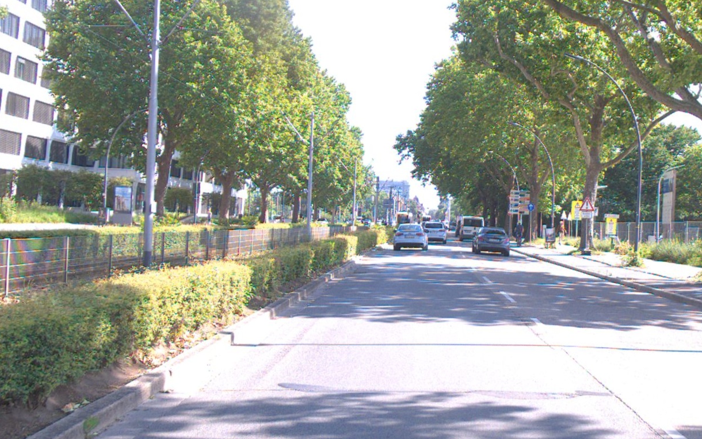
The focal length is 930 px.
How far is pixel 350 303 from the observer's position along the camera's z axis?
58.8 ft

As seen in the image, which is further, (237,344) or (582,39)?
(582,39)

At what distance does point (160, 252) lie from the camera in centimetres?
2383

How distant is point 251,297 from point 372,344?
10.7 ft

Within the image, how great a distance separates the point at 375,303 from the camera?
59.2 feet

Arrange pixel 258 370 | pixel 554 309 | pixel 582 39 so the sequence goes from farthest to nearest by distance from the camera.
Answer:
pixel 582 39 > pixel 554 309 > pixel 258 370

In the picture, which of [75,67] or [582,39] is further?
[75,67]

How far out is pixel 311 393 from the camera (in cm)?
856

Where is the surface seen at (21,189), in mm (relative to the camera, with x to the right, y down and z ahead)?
(-24586, -2166, 72394)

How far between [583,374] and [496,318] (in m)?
5.69

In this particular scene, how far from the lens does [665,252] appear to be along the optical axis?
4384 centimetres

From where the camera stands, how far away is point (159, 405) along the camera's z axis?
810 cm

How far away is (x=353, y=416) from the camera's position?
7.52 meters

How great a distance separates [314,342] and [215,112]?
198 ft

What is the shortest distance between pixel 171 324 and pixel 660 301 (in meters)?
14.6

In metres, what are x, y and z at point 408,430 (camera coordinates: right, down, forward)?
(0.43, 1.50, 6.94)

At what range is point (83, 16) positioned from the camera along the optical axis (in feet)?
235

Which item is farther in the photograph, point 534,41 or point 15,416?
point 534,41

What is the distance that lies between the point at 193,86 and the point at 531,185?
27.8m

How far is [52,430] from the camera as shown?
21.9 ft

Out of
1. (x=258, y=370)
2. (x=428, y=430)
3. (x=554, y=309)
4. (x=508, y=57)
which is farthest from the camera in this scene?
(x=508, y=57)

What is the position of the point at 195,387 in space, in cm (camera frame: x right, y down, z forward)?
(-147, 152, 904)

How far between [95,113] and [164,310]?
6771 cm
